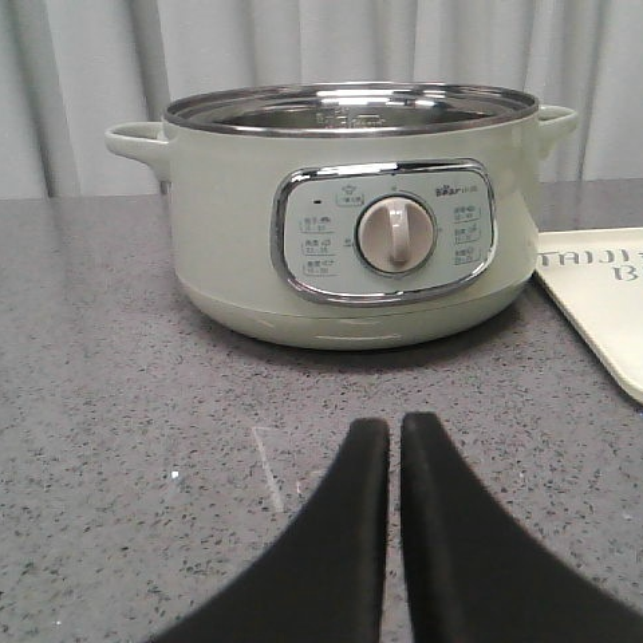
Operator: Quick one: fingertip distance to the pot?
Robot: 0.221 m
